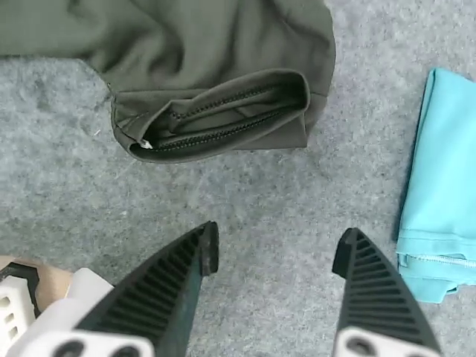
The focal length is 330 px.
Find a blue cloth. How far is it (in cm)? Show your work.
Location: (436, 234)
Edges: (436, 69), (436, 302)
Apparent size = 302 − 69 = 233 px
Real size ≈ 18.1 cm
Depth = focal length × real size ÷ apparent size = 330 × 18.1 ÷ 233 = 25.6 cm
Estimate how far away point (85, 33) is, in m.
0.187
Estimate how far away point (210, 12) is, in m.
0.208
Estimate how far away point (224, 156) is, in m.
0.220
